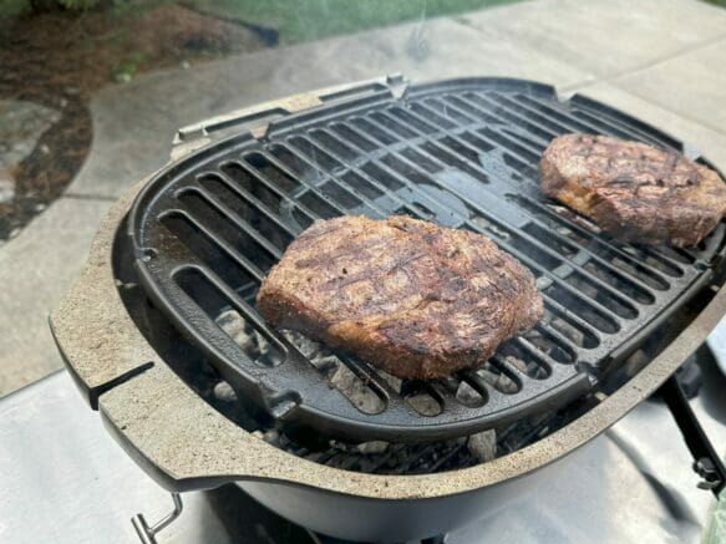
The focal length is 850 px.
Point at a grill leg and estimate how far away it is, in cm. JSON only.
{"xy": [695, 440], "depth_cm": 57.8}
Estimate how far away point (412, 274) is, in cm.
47.5
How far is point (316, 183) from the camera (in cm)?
57.4
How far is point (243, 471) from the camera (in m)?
0.394
